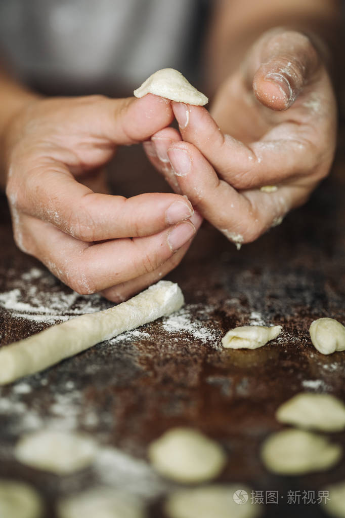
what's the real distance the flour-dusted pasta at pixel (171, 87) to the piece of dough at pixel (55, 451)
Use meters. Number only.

0.138

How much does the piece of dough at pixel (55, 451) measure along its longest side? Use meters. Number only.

0.026

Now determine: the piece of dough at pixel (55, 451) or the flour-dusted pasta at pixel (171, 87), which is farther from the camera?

flour-dusted pasta

